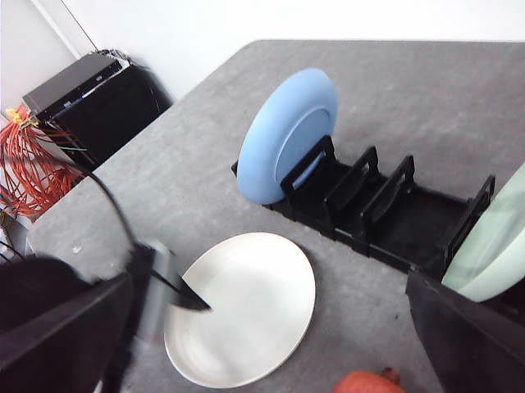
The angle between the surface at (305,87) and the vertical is 19°.
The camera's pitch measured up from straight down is 50°.
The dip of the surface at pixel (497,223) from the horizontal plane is 26°.
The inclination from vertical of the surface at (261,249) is 57°.
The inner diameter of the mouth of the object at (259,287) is 19 cm.
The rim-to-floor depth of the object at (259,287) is 2 cm.
